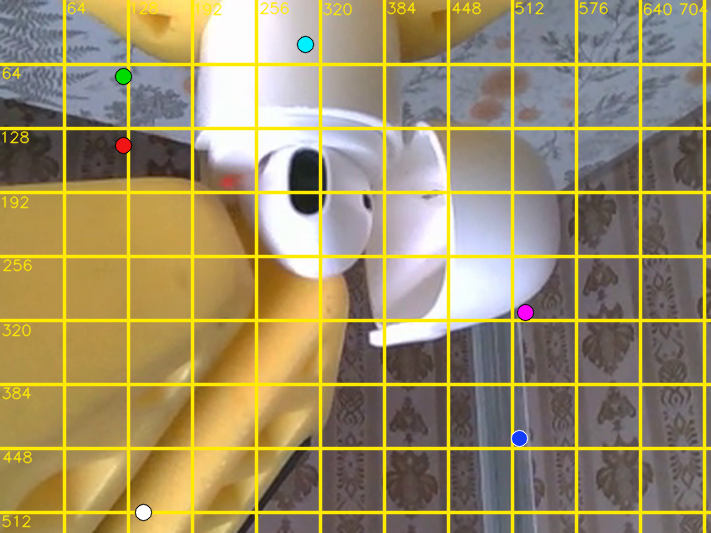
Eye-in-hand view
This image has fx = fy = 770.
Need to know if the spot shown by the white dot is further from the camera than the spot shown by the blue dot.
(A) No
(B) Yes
A
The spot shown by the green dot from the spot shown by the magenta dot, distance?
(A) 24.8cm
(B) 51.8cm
B
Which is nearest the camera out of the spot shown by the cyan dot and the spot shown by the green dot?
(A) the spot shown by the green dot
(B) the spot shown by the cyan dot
B
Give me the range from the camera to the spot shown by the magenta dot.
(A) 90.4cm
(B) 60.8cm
A
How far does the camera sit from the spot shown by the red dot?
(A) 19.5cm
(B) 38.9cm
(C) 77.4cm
C
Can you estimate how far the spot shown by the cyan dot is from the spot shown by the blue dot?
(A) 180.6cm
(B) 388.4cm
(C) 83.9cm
C
